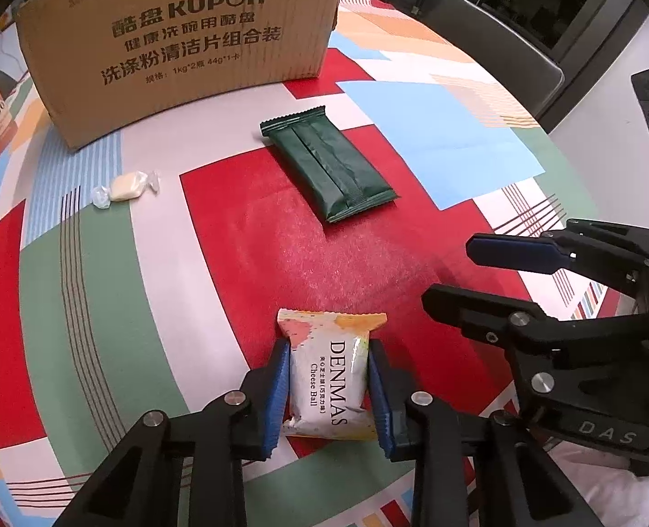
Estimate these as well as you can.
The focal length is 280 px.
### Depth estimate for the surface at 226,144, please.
The surface at 226,144 sits about 17.2 centimeters away.

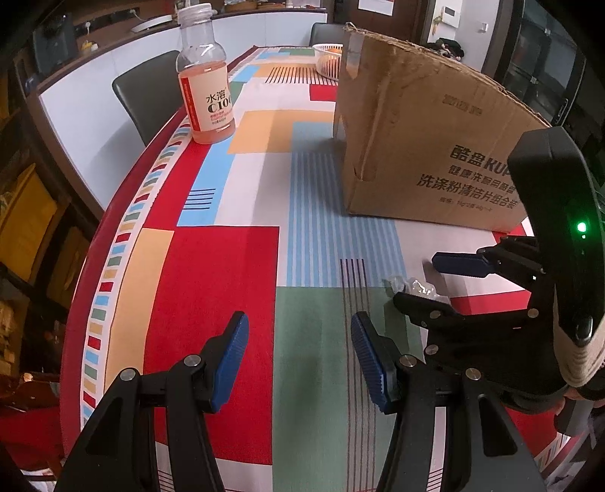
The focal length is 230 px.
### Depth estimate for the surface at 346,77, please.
The surface at 346,77 sits about 16.6 centimeters away.

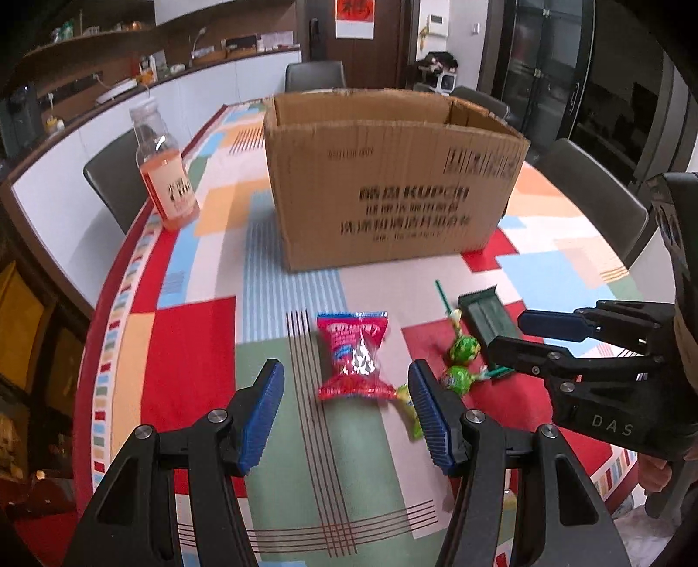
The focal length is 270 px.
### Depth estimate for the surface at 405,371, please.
The surface at 405,371 sits about 21.2 centimeters away.

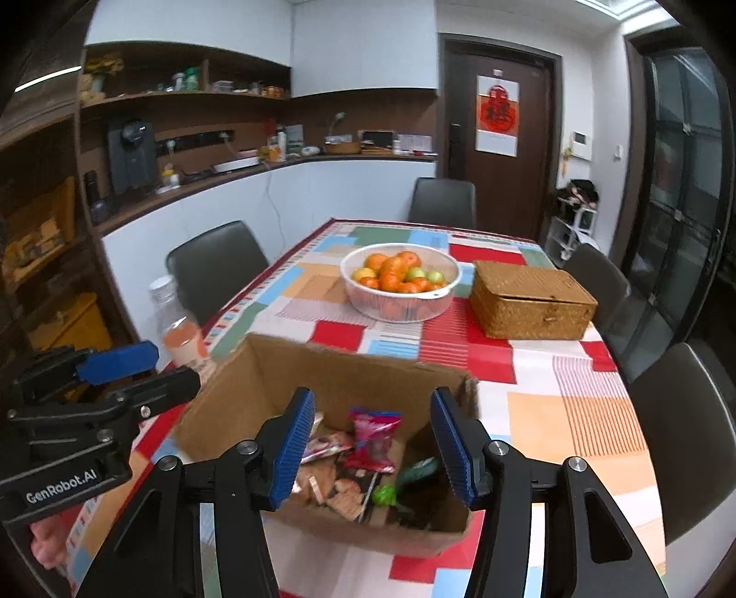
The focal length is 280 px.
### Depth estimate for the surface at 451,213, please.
The surface at 451,213 sits about 153.4 centimeters away.

